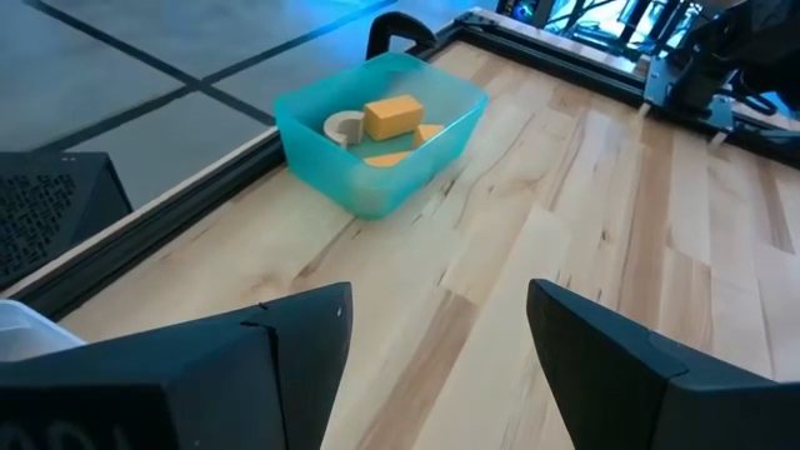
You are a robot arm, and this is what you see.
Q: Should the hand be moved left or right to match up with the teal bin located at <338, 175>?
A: The side of the gripper that the teal bin located at <338, 175> is on is the left.
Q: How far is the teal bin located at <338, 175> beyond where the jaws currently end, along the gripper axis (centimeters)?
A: Measured along the approach axis, the fingertips are short of the teal bin located at <338, 175> by 23.0 cm.
